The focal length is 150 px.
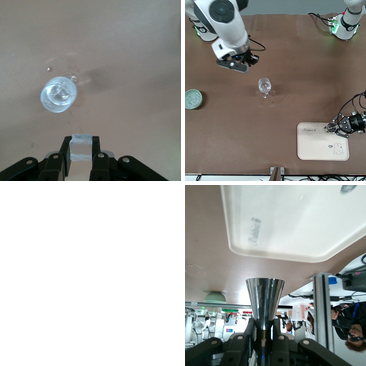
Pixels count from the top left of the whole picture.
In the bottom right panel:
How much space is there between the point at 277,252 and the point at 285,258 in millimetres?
25

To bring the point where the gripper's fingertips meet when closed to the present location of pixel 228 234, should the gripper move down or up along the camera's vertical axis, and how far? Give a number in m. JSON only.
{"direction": "up", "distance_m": 0.136}

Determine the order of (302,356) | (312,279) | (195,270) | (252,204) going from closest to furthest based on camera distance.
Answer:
(302,356) → (252,204) → (195,270) → (312,279)

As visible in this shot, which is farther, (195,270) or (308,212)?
(195,270)

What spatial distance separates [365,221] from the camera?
224 mm

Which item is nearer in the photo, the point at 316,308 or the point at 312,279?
the point at 316,308

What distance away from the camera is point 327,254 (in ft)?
1.094

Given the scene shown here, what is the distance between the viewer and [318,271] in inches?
18.43

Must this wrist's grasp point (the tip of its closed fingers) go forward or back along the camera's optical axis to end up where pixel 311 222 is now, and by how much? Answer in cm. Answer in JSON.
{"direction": "forward", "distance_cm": 6.9}

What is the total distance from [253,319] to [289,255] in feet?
0.742

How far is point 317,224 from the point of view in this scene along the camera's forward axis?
0.775 ft

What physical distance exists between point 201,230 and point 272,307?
0.213 m

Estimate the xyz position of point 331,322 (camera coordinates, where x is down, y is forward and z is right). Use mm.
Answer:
(137, 420, 161)

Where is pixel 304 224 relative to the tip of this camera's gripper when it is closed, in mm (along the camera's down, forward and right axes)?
(-147, 75, 60)

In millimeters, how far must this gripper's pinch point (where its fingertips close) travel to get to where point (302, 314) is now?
1401

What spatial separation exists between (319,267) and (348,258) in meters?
0.085

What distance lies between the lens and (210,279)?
602 mm

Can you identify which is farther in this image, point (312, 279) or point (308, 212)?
point (312, 279)

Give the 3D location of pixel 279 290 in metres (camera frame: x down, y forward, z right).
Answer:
(0.015, 0.143, 0.004)

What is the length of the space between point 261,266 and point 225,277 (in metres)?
0.199

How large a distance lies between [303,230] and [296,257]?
0.106 meters

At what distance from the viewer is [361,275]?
16.89 inches

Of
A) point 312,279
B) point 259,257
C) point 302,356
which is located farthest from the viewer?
point 312,279

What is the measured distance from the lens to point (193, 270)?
1.591 ft

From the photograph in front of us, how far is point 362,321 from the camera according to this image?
5.440 feet

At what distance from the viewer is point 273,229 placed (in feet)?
0.833

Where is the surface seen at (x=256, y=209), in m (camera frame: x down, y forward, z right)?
(-0.094, 0.207, -0.028)
